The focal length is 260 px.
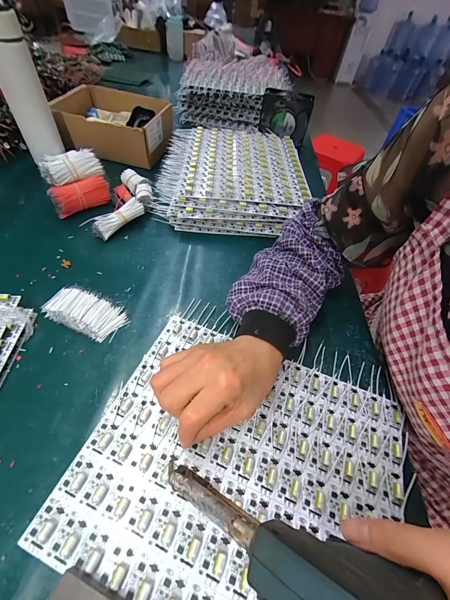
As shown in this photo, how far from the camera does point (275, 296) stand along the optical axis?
11.41 inches

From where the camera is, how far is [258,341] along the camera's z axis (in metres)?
0.267

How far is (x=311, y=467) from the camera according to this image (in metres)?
0.252

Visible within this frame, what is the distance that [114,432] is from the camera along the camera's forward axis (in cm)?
25.7

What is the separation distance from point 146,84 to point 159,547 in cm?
131.2

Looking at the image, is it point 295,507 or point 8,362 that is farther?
point 8,362

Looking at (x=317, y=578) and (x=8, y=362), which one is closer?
(x=317, y=578)

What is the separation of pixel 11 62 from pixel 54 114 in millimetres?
127

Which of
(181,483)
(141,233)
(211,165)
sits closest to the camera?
(181,483)

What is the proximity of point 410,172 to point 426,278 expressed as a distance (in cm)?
10.0

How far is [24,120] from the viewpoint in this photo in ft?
1.666

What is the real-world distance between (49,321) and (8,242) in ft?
0.596

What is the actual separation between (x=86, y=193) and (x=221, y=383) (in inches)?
16.86

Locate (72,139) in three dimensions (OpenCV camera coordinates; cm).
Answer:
(-34.5, -36.3, 59.1)

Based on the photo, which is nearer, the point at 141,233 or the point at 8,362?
the point at 8,362

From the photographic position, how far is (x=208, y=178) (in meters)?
0.472

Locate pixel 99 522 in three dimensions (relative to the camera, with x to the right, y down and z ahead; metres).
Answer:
(-0.103, 0.183, 0.215)

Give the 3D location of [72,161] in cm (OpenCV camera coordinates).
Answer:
(-26.4, -23.9, 45.2)

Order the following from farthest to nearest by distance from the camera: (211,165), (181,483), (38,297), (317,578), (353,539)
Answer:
1. (211,165)
2. (38,297)
3. (181,483)
4. (353,539)
5. (317,578)

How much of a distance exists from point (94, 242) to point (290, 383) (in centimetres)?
37.2

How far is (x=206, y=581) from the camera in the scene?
0.655 feet

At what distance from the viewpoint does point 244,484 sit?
239 mm

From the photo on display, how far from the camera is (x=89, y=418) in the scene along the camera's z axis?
0.866 ft
